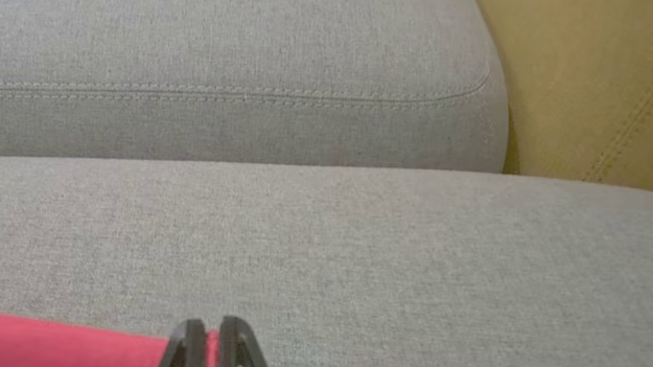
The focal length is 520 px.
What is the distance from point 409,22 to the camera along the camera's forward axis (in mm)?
431

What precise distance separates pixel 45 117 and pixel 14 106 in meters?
0.024

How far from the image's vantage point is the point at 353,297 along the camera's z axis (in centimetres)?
20.1

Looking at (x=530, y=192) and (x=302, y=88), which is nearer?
(x=530, y=192)

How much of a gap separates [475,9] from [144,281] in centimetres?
38.7

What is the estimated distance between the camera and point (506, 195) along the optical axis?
288 mm

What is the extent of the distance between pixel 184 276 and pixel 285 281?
0.131 feet

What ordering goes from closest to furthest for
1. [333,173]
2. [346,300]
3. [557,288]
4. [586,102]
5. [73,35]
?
1. [346,300]
2. [557,288]
3. [333,173]
4. [73,35]
5. [586,102]

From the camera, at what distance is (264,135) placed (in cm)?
37.3

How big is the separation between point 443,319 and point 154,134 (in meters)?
0.245

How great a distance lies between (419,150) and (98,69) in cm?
23.3

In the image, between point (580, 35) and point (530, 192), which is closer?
point (530, 192)

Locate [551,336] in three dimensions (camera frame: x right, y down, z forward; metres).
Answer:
(0.083, 0.057, 0.206)

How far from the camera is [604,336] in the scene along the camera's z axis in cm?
21.1

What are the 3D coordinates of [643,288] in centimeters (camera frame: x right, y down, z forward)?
(13.1, 4.5, 24.2)

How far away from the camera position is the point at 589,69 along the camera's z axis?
0.404 metres

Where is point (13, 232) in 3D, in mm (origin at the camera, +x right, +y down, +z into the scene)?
(-132, 18, 197)

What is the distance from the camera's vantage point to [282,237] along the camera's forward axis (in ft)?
0.732

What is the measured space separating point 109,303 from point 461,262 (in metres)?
0.145

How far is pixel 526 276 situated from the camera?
0.231 metres

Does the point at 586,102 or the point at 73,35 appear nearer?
the point at 73,35

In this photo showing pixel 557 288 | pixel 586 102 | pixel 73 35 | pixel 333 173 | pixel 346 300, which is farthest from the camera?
pixel 586 102

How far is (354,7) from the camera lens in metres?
0.426
